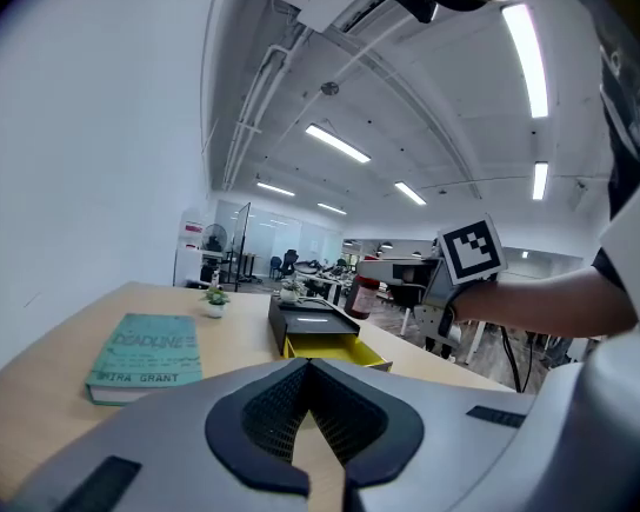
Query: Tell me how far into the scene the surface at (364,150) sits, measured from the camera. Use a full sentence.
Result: The surface at (364,150) has a depth from the camera of 3.88 metres.
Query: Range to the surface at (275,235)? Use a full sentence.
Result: The camera sees the surface at (275,235) at a depth of 5.82 metres.
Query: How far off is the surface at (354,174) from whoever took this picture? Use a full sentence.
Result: The surface at (354,174) has a depth from the camera of 5.15 metres.
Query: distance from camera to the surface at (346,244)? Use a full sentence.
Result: The scene depth at the surface at (346,244) is 6.05 metres.
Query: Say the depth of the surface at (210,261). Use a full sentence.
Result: In this image, the depth of the surface at (210,261) is roughly 3.09 metres.
